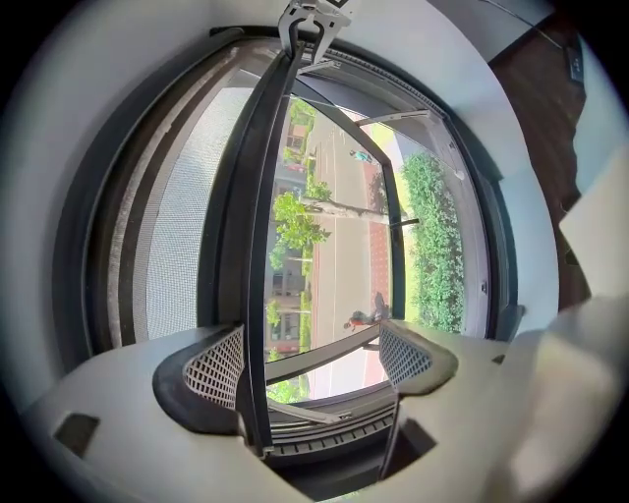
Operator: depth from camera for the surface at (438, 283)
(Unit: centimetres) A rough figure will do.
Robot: 288 cm
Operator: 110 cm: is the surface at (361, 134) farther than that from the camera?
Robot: No
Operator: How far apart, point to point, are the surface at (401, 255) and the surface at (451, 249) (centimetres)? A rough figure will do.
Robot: 336 cm
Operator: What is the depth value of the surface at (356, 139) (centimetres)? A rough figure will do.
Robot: 54 cm
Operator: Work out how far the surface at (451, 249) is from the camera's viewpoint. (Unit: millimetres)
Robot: 2631 mm
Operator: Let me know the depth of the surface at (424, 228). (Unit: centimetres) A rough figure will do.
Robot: 326 cm
